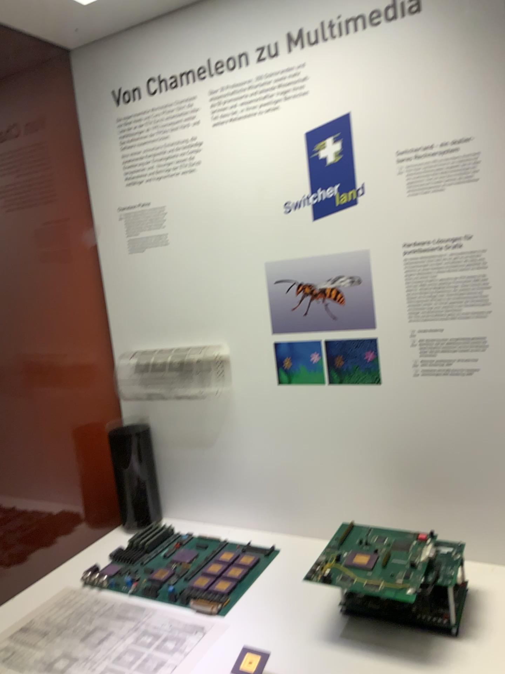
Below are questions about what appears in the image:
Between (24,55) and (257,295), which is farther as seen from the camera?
(24,55)

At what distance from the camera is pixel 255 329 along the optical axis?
954 mm

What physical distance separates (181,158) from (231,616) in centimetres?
84

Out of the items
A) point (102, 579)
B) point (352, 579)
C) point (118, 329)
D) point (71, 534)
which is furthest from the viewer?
point (71, 534)

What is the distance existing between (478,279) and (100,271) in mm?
973

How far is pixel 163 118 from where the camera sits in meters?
1.15

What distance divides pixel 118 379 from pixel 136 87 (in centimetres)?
65

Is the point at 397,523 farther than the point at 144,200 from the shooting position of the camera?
No

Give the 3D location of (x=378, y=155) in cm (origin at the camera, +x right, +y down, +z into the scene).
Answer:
(15, -21, 66)

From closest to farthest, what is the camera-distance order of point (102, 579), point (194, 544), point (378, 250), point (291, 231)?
point (378, 250)
point (291, 231)
point (102, 579)
point (194, 544)

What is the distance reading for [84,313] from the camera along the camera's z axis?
1374mm

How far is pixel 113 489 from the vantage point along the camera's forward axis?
4.70 feet

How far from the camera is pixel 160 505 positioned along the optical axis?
134 centimetres

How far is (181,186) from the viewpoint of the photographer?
3.45 feet

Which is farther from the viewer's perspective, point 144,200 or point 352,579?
point 144,200

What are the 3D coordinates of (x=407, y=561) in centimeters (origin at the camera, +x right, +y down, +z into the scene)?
(24, 35, 84)

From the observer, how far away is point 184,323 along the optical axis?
1144mm

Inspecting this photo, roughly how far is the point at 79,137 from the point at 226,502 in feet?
2.93

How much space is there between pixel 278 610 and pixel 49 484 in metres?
0.87

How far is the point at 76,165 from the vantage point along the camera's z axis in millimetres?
1316

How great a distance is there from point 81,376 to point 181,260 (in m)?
0.48

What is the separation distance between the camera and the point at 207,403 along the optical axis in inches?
43.1

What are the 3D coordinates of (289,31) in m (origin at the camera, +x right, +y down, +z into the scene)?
(0.05, -0.43, 0.80)
